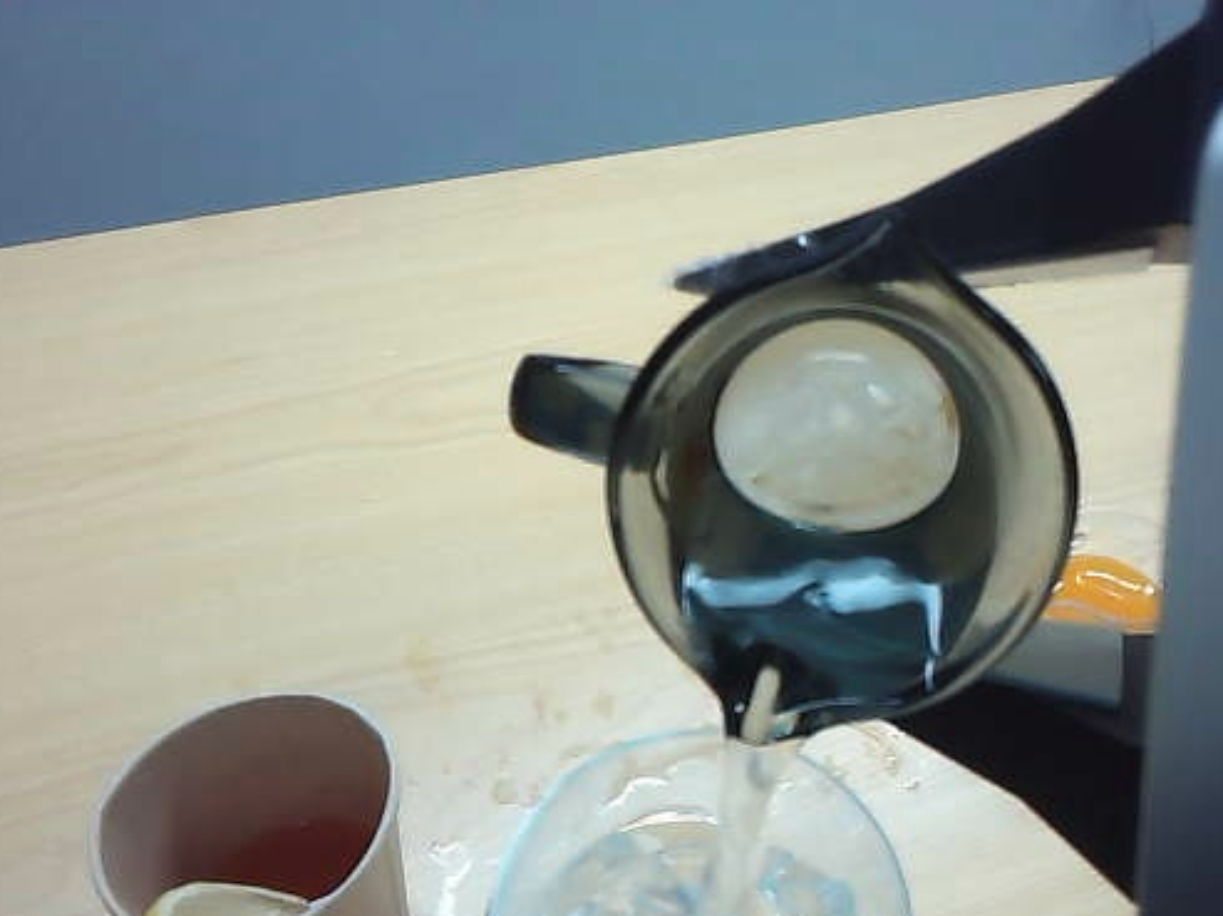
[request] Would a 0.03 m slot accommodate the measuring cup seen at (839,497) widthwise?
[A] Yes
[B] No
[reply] [B]
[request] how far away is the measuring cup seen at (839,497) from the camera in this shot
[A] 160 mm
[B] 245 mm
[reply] [A]
